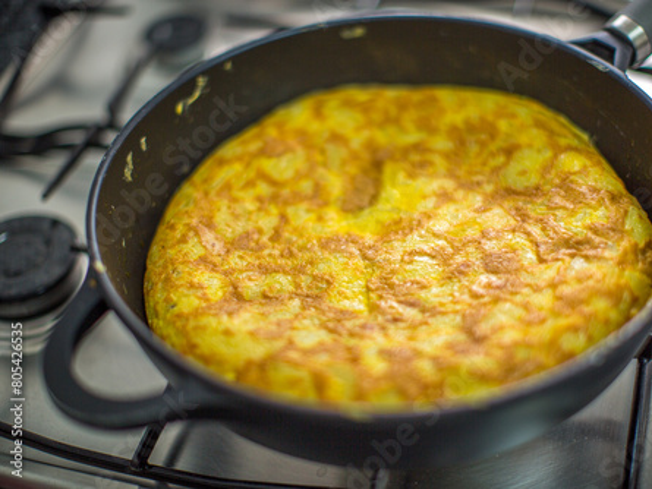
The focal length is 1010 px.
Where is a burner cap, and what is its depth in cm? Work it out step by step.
Pixel: (176, 32)
Edges: (145, 38), (204, 27)
Size in the image = √((204 − 145)² + (38 − 27)²) = 60 px
Actual size ≈ 4.1 cm
Depth = focal length × actual size ÷ size in the image = 1010 × 4.1 ÷ 60 = 69.0 cm
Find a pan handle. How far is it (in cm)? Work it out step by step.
Pixel: (79, 394)
Edges: (57, 324), (141, 425)
Size in the image = √((141 − 57)² + (425 − 324)²) = 131 px
Actual size ≈ 5.6 cm
Depth = focal length × actual size ÷ size in the image = 1010 × 5.6 ÷ 131 = 43.2 cm
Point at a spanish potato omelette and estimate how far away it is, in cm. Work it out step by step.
Pixel: (400, 248)
Edges: (145, 274), (651, 230)
Size in the image = √((651 − 145)² + (274 − 230)²) = 508 px
Actual size ≈ 26.6 cm
Depth = focal length × actual size ÷ size in the image = 1010 × 26.6 ÷ 508 = 52.9 cm
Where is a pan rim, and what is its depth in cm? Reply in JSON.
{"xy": [399, 416], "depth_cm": 41.1}
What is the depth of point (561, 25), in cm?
69.3
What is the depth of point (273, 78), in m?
0.612
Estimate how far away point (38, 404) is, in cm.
53.6
